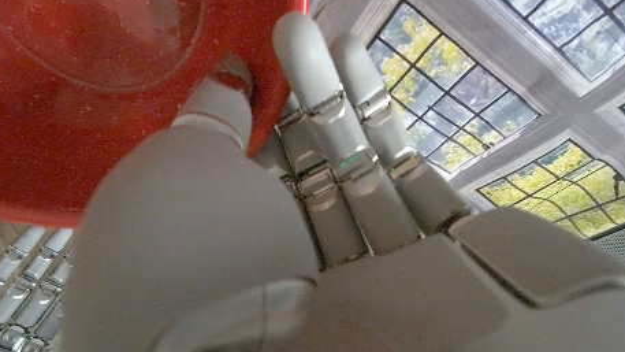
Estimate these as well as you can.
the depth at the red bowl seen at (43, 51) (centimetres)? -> Around 16 centimetres.
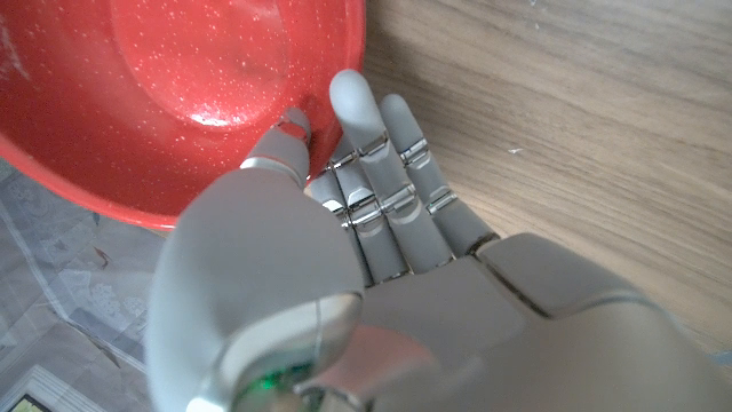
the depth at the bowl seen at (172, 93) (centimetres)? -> Around 16 centimetres.
